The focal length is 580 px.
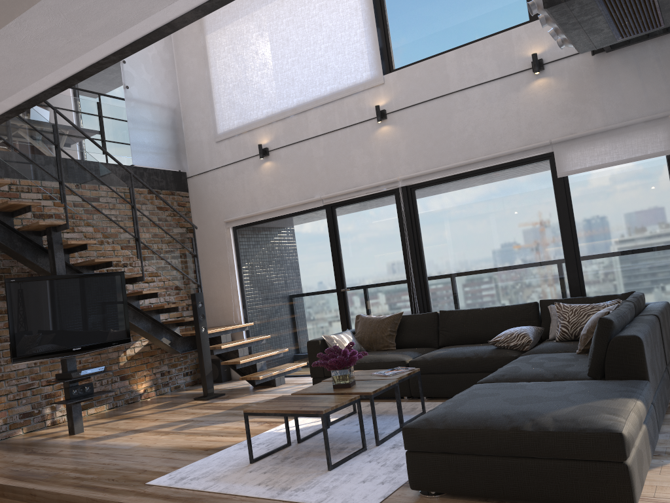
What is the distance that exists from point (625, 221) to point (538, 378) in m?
2.45

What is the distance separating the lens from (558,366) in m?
3.66

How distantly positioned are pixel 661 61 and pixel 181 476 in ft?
16.4

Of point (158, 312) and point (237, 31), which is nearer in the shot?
point (158, 312)

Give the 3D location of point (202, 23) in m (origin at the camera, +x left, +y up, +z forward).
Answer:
(1.81, 3.22, 7.91)

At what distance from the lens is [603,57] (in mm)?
5186

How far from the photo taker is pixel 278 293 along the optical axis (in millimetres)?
7452

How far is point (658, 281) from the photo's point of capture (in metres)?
5.09

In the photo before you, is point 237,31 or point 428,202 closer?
point 428,202

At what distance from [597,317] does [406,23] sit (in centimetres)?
390

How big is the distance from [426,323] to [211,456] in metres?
2.53

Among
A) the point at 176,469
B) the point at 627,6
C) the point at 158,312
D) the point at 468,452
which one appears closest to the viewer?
the point at 468,452

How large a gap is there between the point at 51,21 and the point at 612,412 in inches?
110

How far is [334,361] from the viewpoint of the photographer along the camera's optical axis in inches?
156

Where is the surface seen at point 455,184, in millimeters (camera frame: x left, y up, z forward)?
(-1261, 798, 6093)

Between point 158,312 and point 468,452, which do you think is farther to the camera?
point 158,312

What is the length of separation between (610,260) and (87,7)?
15.6 feet

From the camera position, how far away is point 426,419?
284 cm

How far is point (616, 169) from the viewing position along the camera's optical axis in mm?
5239

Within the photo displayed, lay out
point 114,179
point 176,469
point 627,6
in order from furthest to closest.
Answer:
point 114,179, point 176,469, point 627,6

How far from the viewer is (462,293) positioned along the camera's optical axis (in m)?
6.09

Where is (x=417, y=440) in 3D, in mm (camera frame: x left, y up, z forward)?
(-392, -859, 2772)

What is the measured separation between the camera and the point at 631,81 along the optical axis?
16.6ft
